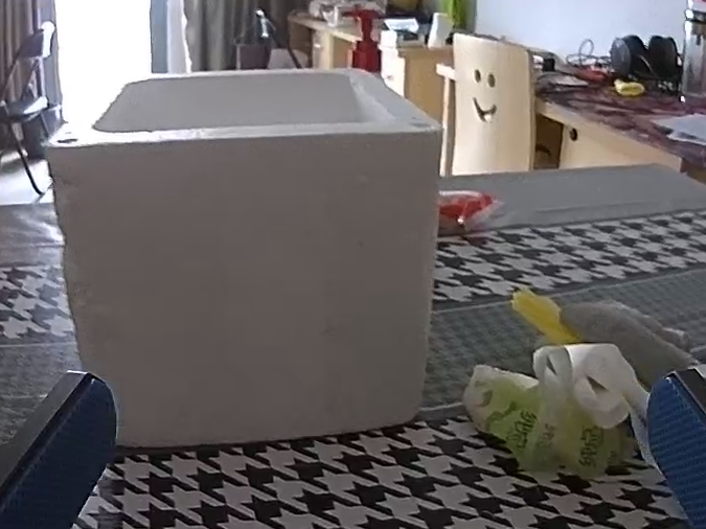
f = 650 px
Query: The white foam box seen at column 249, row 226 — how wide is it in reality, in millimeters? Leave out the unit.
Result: 166
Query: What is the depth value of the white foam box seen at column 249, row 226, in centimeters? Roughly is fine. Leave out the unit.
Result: 27
